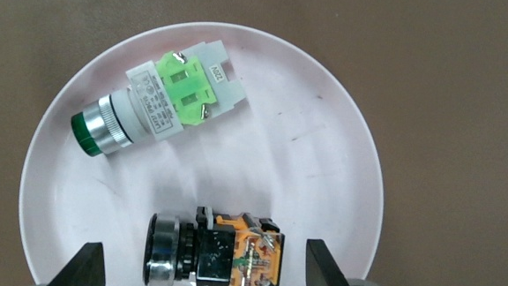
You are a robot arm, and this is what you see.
Are you pointing at the green-and-silver switch at column 165, row 100 closely enough that the miss is under 2in?
[A] Yes
[B] No
Answer: B
Along the tool's pointing axis, how far past the tip is the pink plate at column 322, row 132?
[A] 0.2in
[B] 0.7in
[C] 0.4in
[D] 1.3in
Answer: D
How far off are the gripper fingertips from the orange switch at column 217, row 250?
Answer: 0.2in
In this wrist-cam shot, is the pink plate at column 322, row 132 on the left or the right side of the fingers?
[A] right
[B] left
Answer: A
